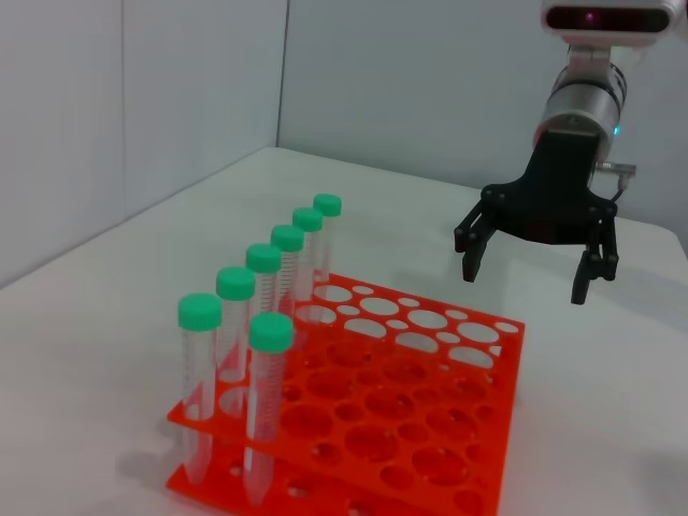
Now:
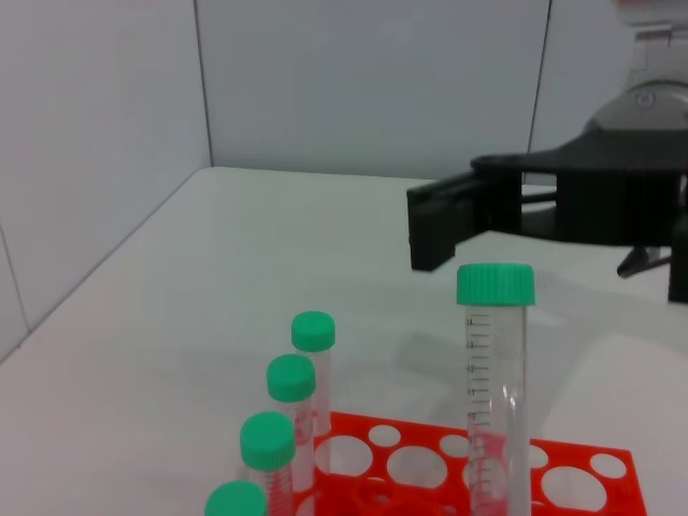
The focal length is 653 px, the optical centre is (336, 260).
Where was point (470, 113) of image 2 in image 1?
[488, 132]
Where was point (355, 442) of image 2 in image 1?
[342, 289]
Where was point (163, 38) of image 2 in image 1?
[258, 35]
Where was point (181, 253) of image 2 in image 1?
[242, 194]
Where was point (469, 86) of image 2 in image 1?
[490, 110]
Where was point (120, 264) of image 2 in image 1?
[196, 193]
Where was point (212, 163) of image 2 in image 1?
[277, 144]
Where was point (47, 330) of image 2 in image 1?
[140, 221]
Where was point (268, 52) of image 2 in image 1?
[335, 60]
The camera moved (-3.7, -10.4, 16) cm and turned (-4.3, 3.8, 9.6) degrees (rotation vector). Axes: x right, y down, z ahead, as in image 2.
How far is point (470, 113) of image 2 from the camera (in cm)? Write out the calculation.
Same point in image 1: (488, 132)
Lens distortion: small
Corrected for the turn = (488, 132) rotated by (4.3, -3.8, -9.6) degrees = (418, 62)
Parallax in x = 418 - 470 = -52 px
Pixels from centre = 418 - 336 = 82 px
Depth = (focal length * move right - pixels from centre * move ahead) / parallax = (653 * (-3.7) - 82 * 16) / (-52) = (-2416.1 - 1312) / (-52) = -3728.1 / (-52) = 71.7 cm
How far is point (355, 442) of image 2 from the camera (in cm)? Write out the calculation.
Same point in image 1: (342, 289)
Lens distortion: small
Corrected for the turn = (342, 289) rotated by (4.3, -3.8, -9.6) degrees = (299, 242)
Parallax in y = 242 - 442 = -200 px
Pixels from centre = 242 - 260 = -18 px
Depth = (focal length * move down - pixels from centre * move ahead) / parallax = (653 * (-10.4) - (-18) * 16) / (-200) = (-6791.2 - (-288)) / (-200) = -6503.2 / (-200) = 32.5 cm
